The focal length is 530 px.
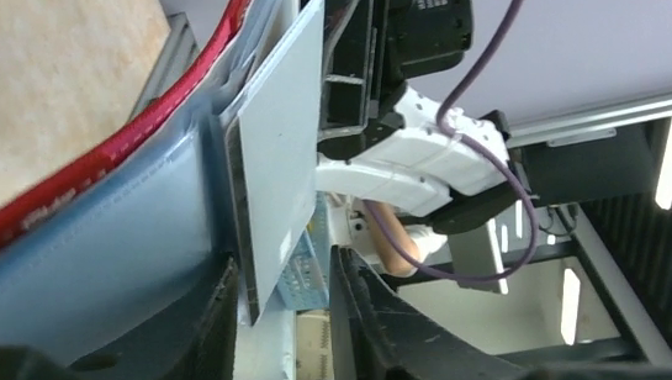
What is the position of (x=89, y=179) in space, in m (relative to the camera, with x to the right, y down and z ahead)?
(-0.044, -0.002, 0.092)

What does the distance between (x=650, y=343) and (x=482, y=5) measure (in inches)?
166.99

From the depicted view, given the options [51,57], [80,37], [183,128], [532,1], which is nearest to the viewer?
[183,128]

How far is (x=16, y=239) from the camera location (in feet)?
0.26

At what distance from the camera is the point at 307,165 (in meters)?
0.17

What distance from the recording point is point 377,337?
0.295ft

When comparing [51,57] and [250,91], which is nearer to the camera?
[250,91]

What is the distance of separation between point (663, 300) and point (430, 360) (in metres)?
4.73

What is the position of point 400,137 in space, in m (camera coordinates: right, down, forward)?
(0.051, -0.043, 0.441)

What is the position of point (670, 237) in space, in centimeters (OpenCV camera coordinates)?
(228.3, 32.6, 383.1)

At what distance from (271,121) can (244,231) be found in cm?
2.9

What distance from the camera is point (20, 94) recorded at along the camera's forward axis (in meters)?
0.33

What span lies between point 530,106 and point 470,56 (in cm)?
14.0

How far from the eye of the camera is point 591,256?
4.59 m

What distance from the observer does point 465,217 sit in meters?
0.58

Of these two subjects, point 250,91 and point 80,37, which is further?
point 80,37

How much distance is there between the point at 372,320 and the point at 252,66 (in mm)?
71

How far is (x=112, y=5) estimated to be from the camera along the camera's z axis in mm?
491

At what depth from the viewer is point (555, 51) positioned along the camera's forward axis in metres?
0.77

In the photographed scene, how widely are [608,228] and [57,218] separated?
5105 millimetres

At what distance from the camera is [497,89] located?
804mm

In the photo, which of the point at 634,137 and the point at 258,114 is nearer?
the point at 258,114

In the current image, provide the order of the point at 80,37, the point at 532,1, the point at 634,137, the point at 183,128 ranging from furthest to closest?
the point at 634,137, the point at 532,1, the point at 80,37, the point at 183,128
